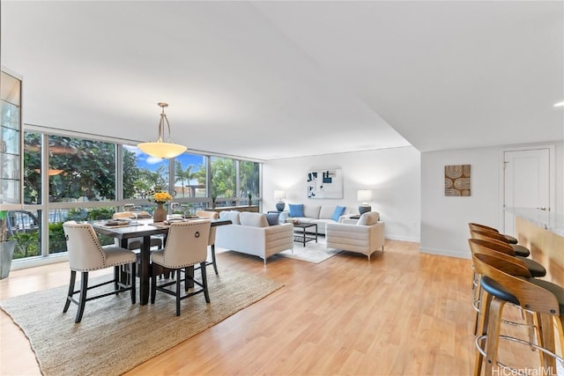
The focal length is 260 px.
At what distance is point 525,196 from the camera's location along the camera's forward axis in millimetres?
4320

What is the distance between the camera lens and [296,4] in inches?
46.0

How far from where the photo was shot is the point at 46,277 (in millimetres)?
3736

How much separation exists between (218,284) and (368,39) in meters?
3.20

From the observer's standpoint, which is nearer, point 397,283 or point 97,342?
point 97,342

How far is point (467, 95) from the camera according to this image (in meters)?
2.23

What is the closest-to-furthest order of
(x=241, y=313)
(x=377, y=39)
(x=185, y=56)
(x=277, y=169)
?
(x=377, y=39)
(x=185, y=56)
(x=241, y=313)
(x=277, y=169)

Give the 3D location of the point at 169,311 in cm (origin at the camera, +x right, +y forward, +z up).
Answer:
(-118, 268, -129)

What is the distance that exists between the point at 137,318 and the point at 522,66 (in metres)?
3.78

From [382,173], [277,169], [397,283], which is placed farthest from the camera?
[277,169]

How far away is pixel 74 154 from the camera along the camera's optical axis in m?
4.85

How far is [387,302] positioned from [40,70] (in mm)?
4152

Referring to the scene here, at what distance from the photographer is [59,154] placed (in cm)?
468

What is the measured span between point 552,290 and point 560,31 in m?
1.40

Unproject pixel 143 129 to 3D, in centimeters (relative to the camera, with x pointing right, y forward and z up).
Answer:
(-243, 447, 102)

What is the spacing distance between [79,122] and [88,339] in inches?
132

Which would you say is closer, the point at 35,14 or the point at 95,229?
the point at 35,14

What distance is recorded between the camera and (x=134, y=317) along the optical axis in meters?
2.54

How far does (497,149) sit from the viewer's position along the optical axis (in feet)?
14.9

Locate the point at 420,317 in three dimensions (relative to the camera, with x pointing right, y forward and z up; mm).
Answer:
(1392, 2562, -1299)

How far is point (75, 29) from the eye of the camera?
175cm

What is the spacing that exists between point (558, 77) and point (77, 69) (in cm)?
384

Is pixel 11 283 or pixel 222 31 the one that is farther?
pixel 11 283
